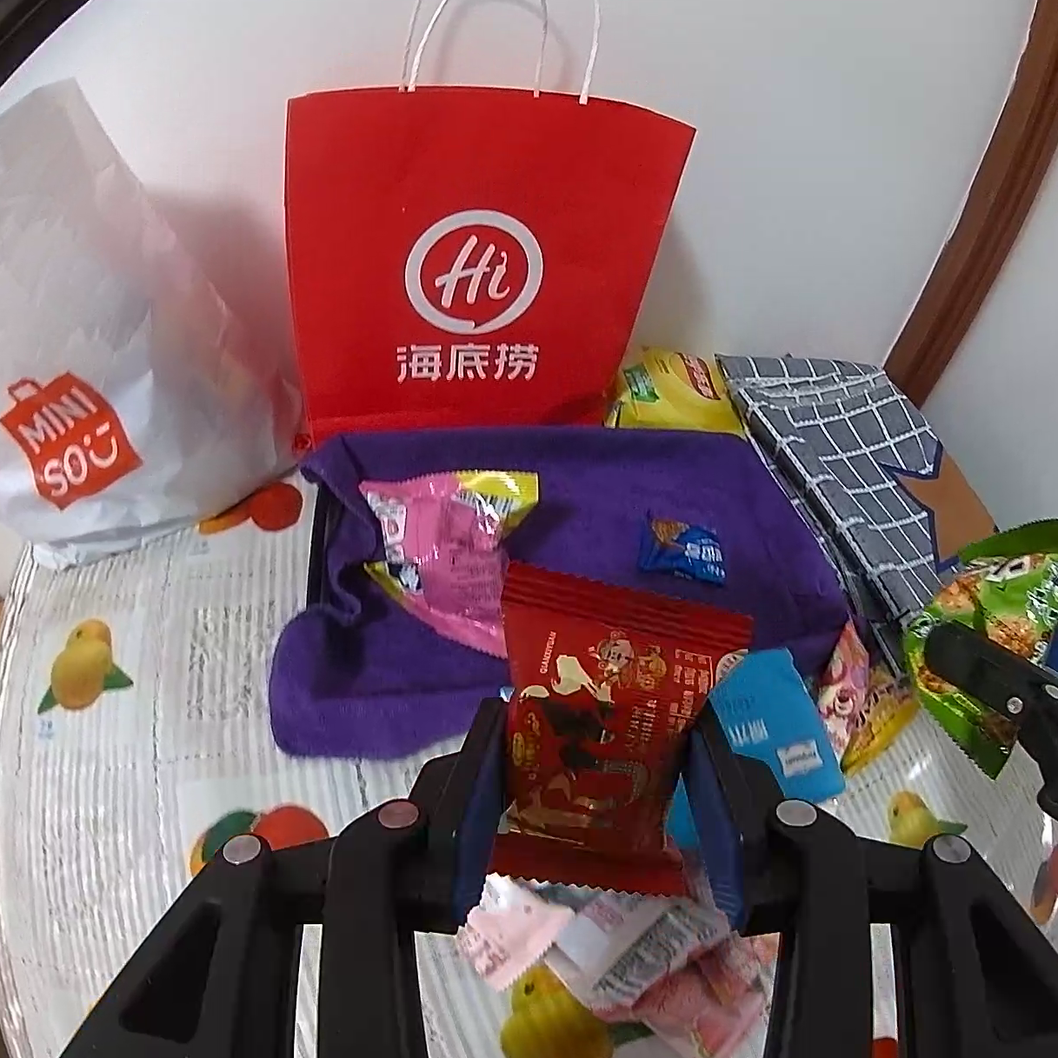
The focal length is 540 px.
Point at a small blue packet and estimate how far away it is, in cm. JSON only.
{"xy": [685, 555], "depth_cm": 35.7}
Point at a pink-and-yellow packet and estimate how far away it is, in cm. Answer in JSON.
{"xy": [440, 548], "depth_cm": 26.5}
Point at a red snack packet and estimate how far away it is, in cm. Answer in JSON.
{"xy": [614, 721], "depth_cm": 10.2}
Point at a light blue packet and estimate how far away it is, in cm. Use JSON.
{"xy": [770, 730], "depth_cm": 23.6}
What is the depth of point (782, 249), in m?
0.437
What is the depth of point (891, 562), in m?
0.370
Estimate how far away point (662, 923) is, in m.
0.193
